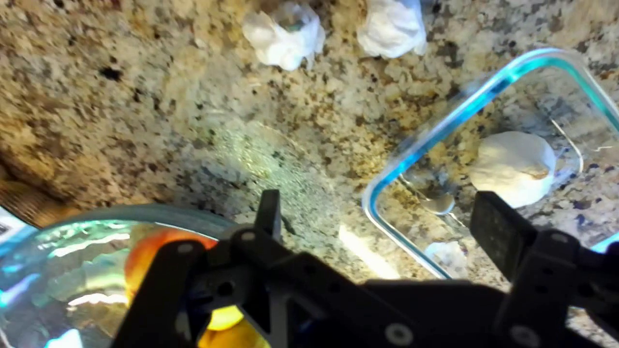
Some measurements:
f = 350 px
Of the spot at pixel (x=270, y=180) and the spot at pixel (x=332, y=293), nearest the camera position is the spot at pixel (x=332, y=293).
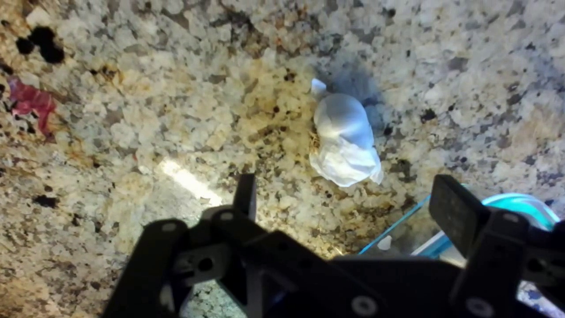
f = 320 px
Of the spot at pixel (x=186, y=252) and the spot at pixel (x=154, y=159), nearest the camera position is the spot at pixel (x=186, y=252).
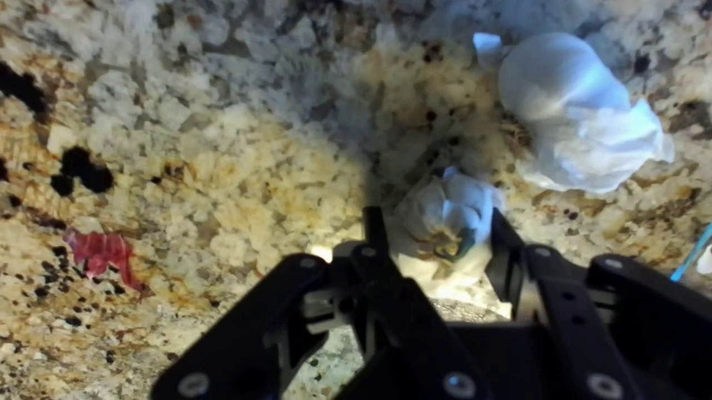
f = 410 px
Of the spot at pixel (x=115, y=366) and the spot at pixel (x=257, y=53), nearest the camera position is the spot at pixel (x=257, y=53).
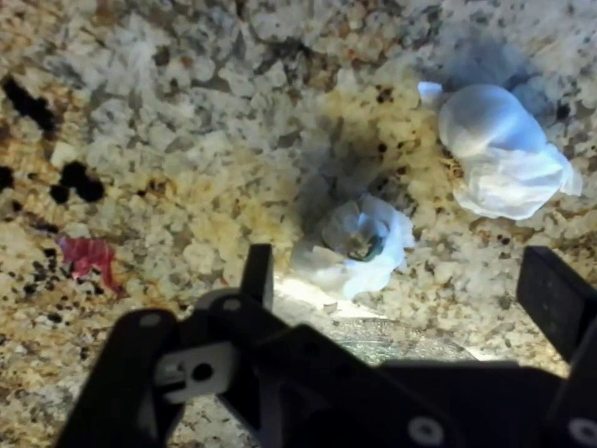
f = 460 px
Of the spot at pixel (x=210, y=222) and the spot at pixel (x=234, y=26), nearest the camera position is the spot at pixel (x=234, y=26).
